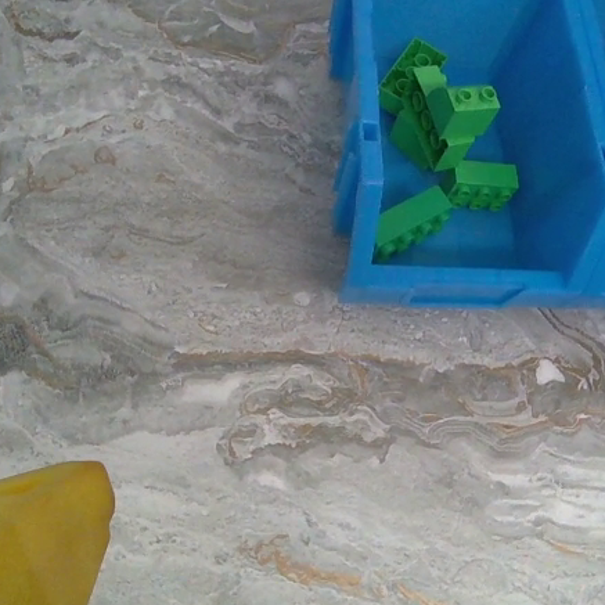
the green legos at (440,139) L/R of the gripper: Right.
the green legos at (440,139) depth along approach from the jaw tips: 29 cm.
